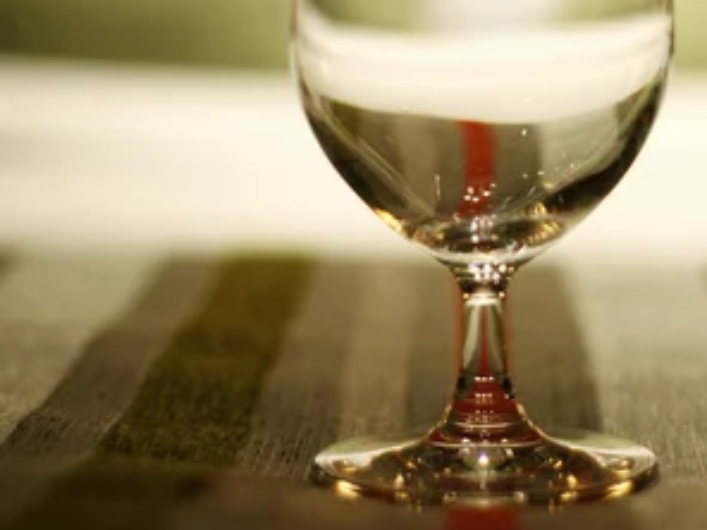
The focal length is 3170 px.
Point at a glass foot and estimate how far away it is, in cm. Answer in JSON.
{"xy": [488, 471], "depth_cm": 61.9}
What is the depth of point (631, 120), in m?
0.625
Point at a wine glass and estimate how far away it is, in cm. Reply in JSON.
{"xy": [481, 22], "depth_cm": 61.1}
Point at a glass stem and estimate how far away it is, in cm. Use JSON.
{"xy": [483, 376], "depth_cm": 65.1}
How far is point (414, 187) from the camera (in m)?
0.622
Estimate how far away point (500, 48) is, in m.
0.610
